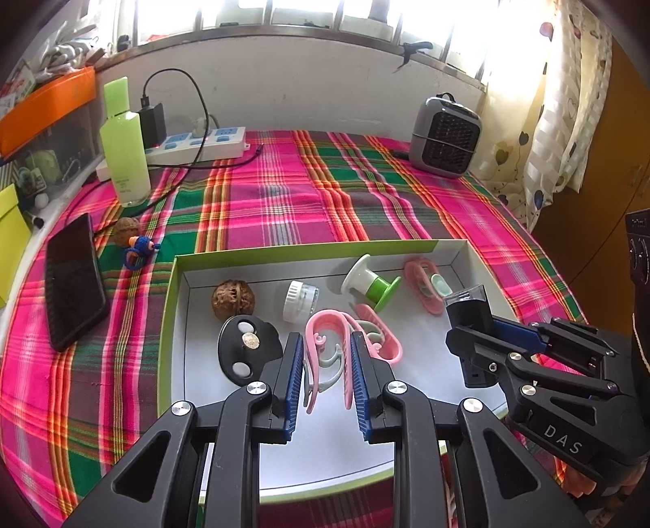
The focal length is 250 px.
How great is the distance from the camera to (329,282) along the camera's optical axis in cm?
19.3

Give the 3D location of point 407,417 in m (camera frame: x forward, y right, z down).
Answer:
(0.063, 0.025, 0.042)

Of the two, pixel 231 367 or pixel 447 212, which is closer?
pixel 231 367

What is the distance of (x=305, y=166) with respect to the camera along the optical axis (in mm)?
316

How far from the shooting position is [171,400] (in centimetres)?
10.2

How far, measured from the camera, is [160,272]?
0.568ft

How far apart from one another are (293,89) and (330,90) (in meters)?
0.077

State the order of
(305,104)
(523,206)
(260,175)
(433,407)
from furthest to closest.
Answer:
(523,206) → (305,104) → (260,175) → (433,407)

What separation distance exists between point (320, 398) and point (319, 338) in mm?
49

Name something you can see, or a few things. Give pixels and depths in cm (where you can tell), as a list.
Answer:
- power strip (227,147): 29.7 cm
- green bottle (123,150)
- pink clip (325,325): 12.1 cm
- walnut (233,301): 14.5 cm
- grey heater (445,135): 31.7 cm
- small clear jar (299,299)

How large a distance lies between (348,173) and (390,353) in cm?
25.6

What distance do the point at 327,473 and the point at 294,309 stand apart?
102mm

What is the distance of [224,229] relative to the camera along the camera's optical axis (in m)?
0.215

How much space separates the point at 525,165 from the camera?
42.4cm

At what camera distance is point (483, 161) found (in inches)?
21.59

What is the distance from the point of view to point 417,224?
0.267 metres

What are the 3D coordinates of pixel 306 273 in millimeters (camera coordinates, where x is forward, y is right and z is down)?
(187, -13, -2)

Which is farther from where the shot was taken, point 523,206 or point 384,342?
point 523,206
